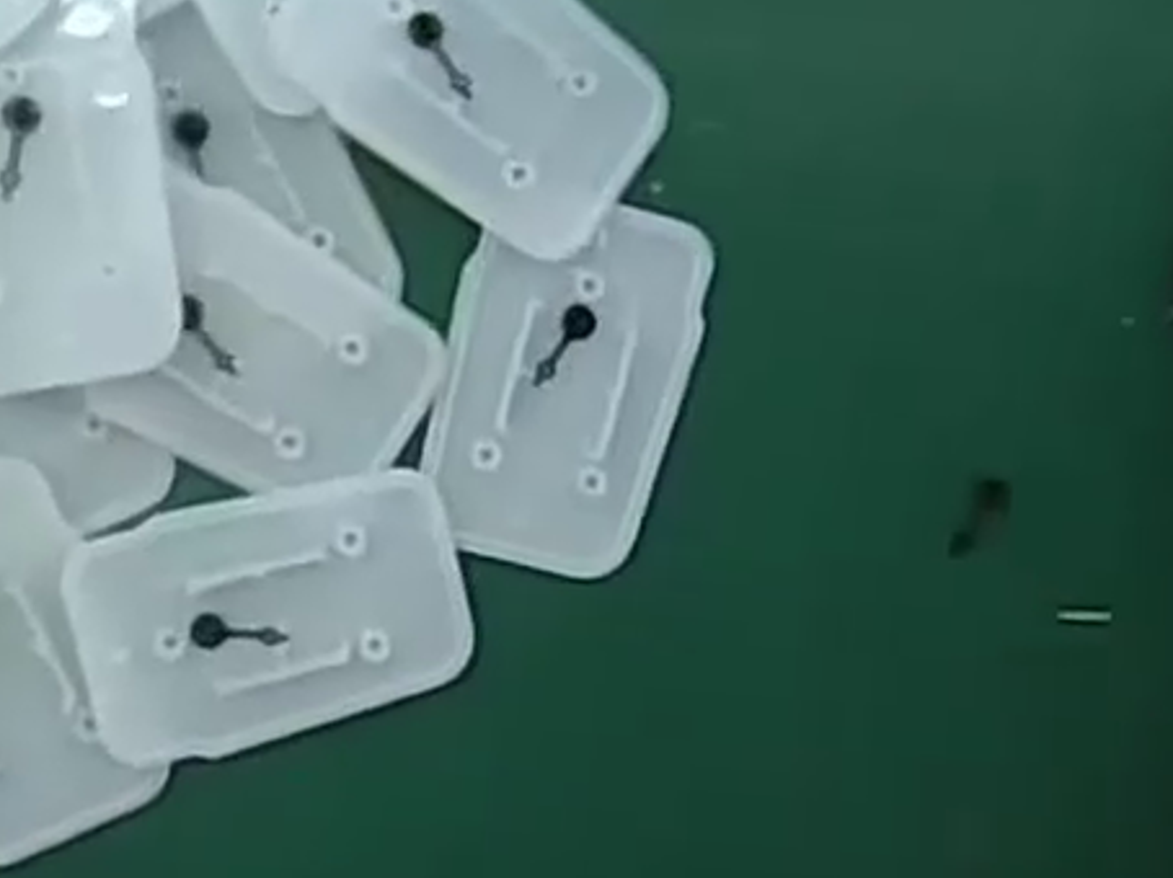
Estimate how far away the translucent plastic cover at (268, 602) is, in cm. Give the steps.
Edge pixels: (80, 667), (461, 565)
Real size ≈ 7.2 cm
Size in pixels = √((461 - 80)² + (667 - 565)²) = 394 px
Focal length ≈ 1880 px
Depth = focal length × real size / size in pixels = 1880 × 7.2 / 394 = 34.4 cm
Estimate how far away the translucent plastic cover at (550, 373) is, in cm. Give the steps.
Edge pixels: (617, 206), (534, 572)
Real size ≈ 7.1 cm
Size in pixels = √((617 - 534)² + (572 - 206)²) = 375 px
Depth = focal length × real size / size in pixels = 1880 × 7.1 / 375 = 35.6 cm
